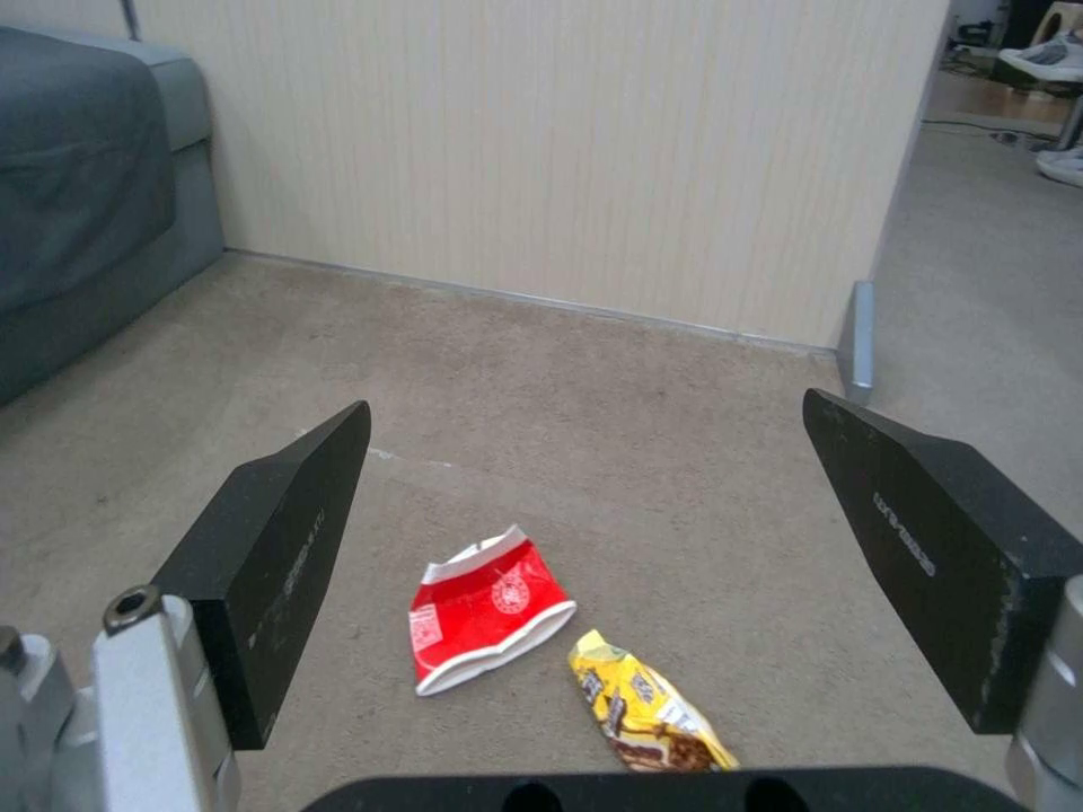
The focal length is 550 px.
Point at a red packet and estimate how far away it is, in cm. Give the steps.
Location: (487, 607)
Opposite edges: (410, 641), (551, 575)
Apparent size = √((551 − 410)² + (641 − 575)²) = 156 px
Real size ≈ 15.6 cm
Depth = focal length × real size ÷ apparent size = 550 × 15.6 ÷ 156 = 55.0 cm
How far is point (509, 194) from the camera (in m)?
1.020
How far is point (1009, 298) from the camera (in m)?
1.280
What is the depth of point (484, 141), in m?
0.987
